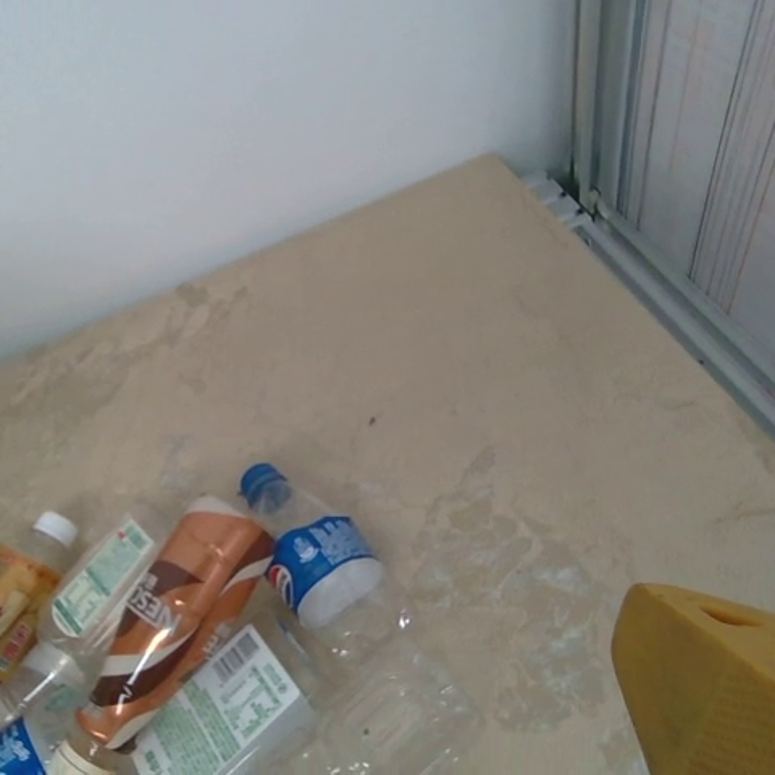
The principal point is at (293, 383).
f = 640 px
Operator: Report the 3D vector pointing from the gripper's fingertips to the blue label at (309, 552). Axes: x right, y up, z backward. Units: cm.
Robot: [0.9, -6.7, -28.5]
